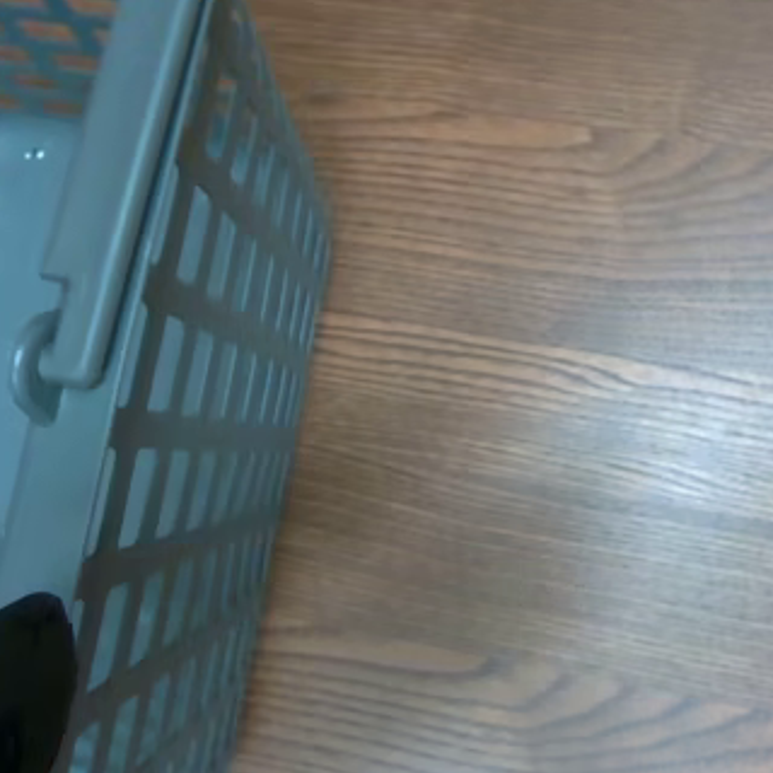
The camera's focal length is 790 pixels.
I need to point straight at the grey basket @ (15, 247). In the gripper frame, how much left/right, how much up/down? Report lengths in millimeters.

left 259 and down 64

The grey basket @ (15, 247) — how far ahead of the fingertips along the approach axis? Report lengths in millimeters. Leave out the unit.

354

